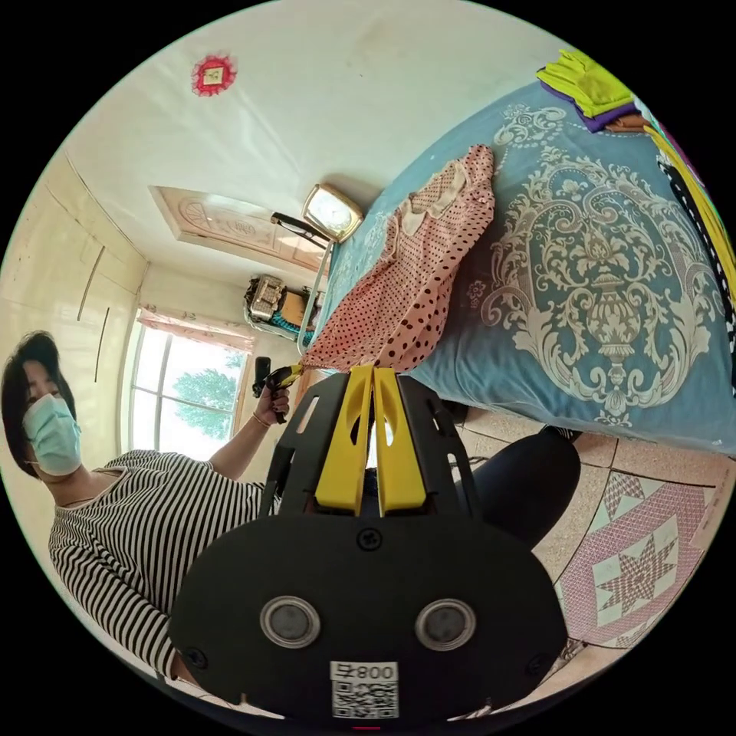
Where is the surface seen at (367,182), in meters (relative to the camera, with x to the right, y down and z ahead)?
(-0.023, -1.278, 1.103)

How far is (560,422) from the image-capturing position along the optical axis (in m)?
0.299

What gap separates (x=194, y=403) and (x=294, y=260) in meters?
3.534

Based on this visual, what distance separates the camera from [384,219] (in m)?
1.016

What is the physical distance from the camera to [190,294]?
3068mm

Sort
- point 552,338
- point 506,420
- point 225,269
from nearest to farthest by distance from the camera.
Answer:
point 552,338
point 506,420
point 225,269

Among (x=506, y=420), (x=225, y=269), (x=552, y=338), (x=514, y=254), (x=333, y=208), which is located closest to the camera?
(x=552, y=338)

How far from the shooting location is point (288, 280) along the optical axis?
3096 millimetres

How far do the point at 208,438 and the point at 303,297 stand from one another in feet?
11.714

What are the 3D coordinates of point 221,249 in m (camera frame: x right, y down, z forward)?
(-2.107, -1.752, 2.297)

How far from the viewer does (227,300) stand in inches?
136.11

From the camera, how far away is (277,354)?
13.376 feet

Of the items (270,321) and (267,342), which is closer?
(270,321)

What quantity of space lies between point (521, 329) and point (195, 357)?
16.163 feet

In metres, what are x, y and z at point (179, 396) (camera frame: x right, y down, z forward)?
(-3.989, 0.476, 3.400)

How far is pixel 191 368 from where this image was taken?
3.449 meters

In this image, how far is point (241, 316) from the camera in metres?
3.637

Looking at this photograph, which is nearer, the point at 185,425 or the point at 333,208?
the point at 333,208

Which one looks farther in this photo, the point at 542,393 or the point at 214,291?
the point at 214,291

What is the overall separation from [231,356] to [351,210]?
3.736 metres

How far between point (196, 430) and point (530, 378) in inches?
209.05

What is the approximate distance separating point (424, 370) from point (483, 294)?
228mm

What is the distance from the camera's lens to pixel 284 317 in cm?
330.5
